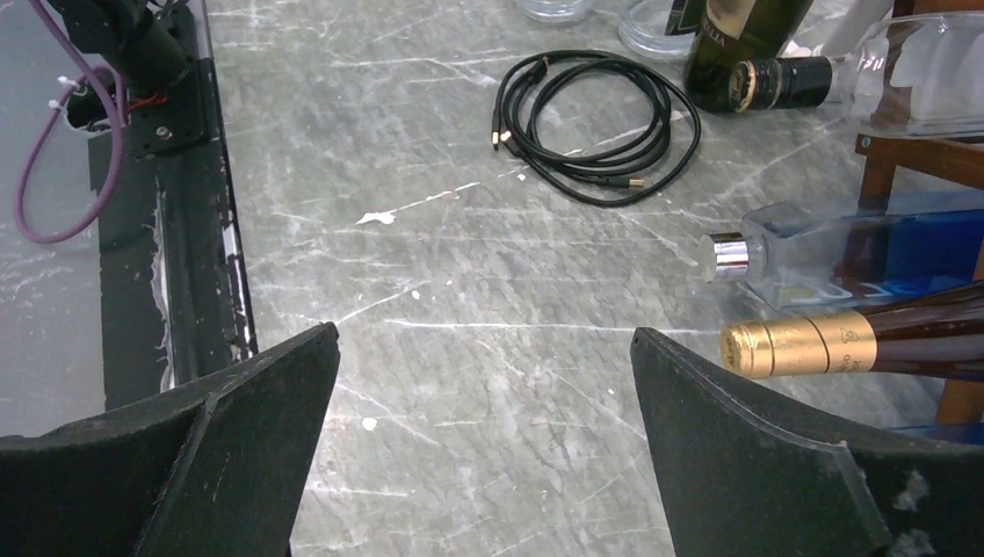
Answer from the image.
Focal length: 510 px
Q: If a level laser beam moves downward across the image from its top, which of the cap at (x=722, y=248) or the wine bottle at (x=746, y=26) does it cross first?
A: the wine bottle
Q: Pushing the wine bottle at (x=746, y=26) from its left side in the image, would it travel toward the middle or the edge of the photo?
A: the edge
